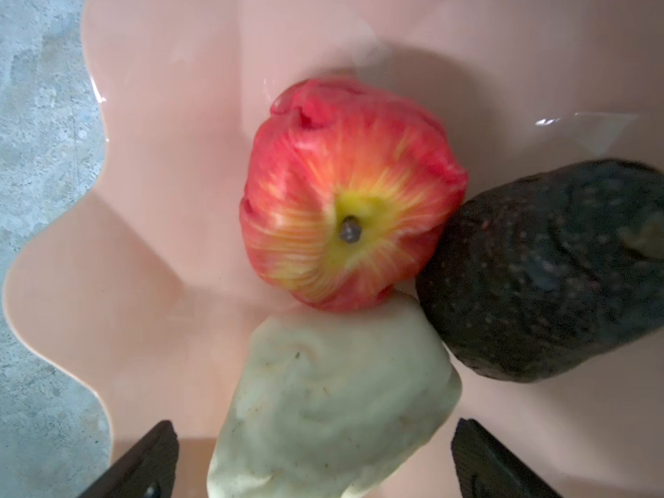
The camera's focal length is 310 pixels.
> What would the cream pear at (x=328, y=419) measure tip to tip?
~7.8 centimeters
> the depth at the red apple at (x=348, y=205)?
~7.9 centimeters
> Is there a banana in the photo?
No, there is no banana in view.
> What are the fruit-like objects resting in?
A pink dish with a wavy edge
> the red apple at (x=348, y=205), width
~5.9 centimeters
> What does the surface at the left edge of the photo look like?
It is a mottled blue-grey surface, a bit like stone or concrete.
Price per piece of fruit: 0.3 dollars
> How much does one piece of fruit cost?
One piece of fruit costs 0.3 dollars.
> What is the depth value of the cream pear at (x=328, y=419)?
~8.4 centimeters
